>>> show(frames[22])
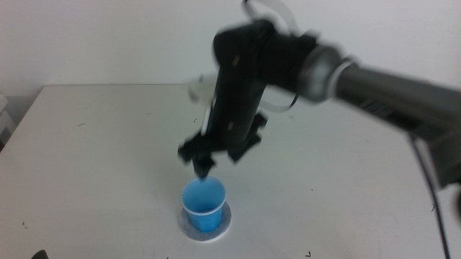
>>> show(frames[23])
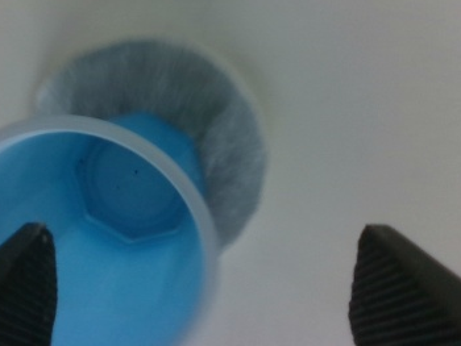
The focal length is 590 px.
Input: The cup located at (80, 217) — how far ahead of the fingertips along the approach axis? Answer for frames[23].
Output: Roughly 0.089 m
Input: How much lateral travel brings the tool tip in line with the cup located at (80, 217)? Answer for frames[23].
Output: Left 0.039 m
